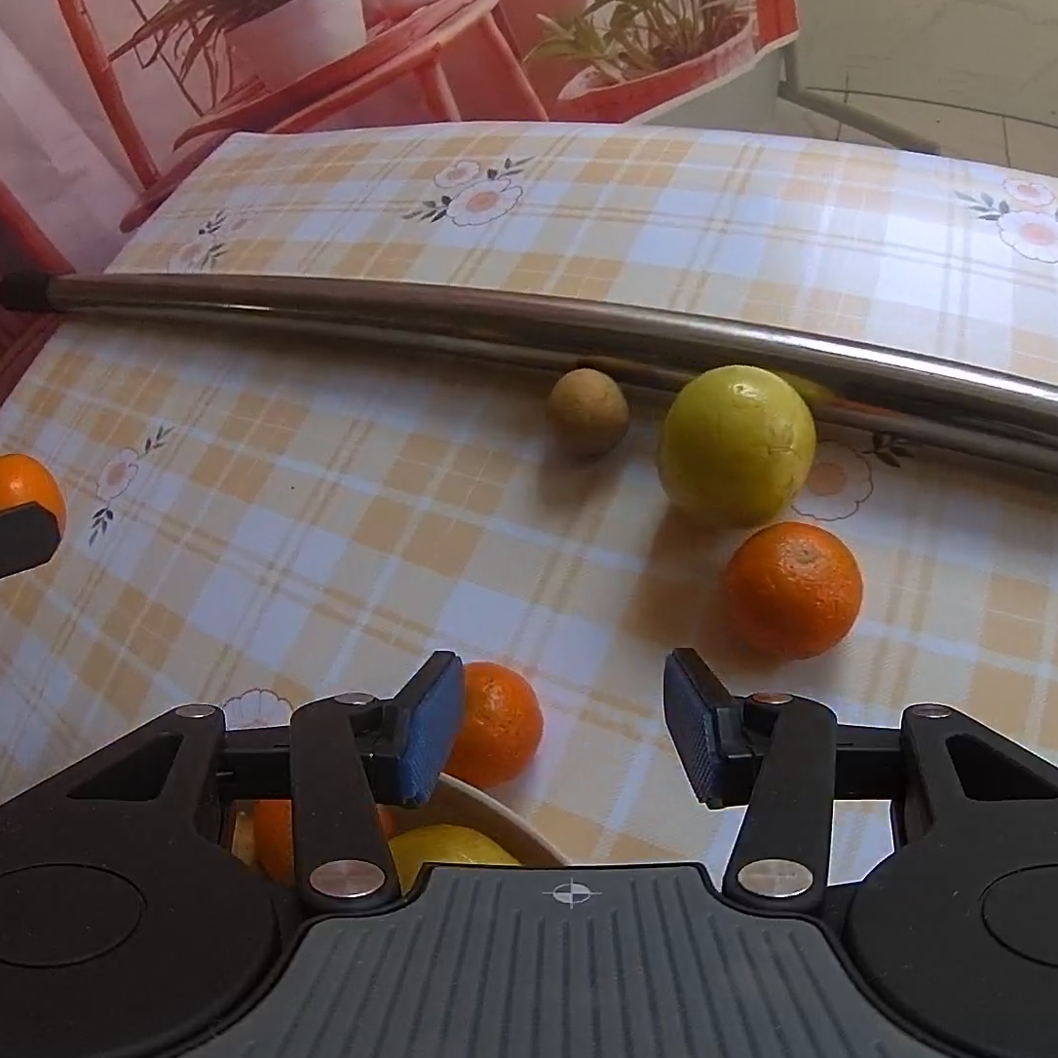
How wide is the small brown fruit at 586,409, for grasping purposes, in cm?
2.6 cm or so.

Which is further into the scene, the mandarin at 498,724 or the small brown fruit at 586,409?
Farther: the small brown fruit

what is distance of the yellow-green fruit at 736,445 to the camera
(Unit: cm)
Maybe 19.0 cm.

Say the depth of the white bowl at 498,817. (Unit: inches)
Close to 6.5 in.

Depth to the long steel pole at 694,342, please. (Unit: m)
Depth: 0.227 m.

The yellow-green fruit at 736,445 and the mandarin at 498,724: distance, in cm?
roughly 9.6 cm

